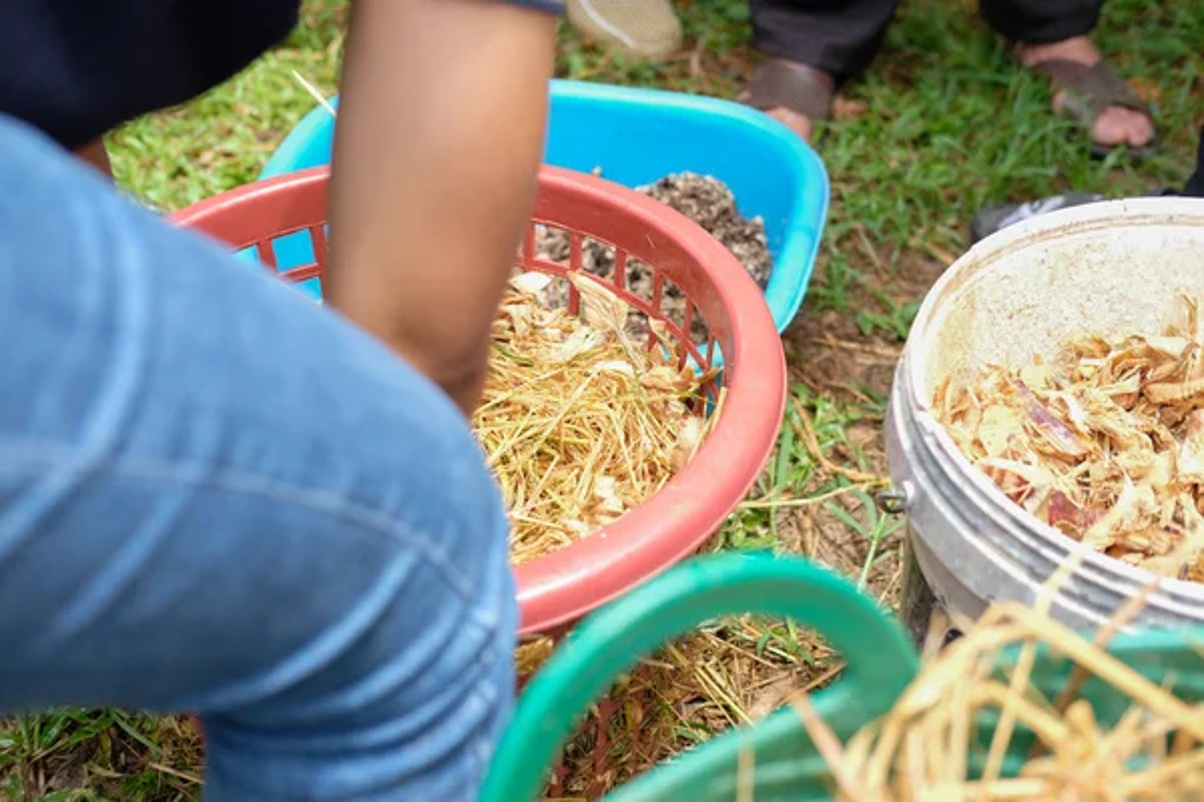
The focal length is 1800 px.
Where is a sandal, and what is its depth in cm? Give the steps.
Position in the image: (1094, 97)
Opposite edges: (1044, 61), (1152, 147)
Apparent span = sqrt((1152 - 1044)**2 + (147 - 61)**2) = 138 px
Real span ~ 14.8 cm
Depth = focal length * real span / apparent span = 1800 * 14.8 / 138 = 193.0 cm
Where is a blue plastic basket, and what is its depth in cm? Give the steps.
Position in the image: (651, 157)
Opposite edges: (289, 133), (827, 181)
Apparent span = sqrt((827 - 289)**2 + (181 - 133)**2) = 540 px
Real span ~ 52.2 cm
Depth = focal length * real span / apparent span = 1800 * 52.2 / 540 = 174.0 cm
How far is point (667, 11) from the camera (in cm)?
210.1
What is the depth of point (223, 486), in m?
0.88
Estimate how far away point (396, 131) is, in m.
1.03
